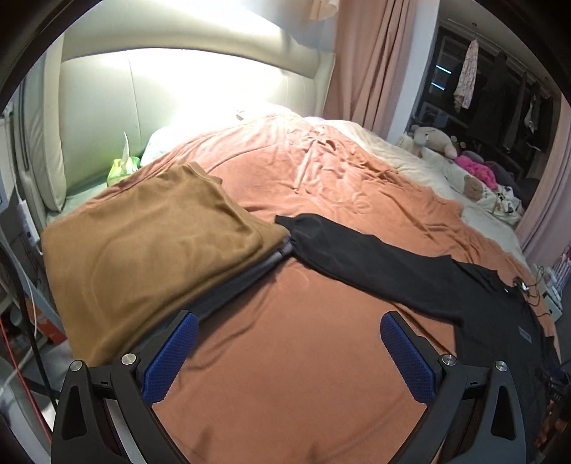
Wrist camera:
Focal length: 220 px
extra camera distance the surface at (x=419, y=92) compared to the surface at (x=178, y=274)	0.898 m
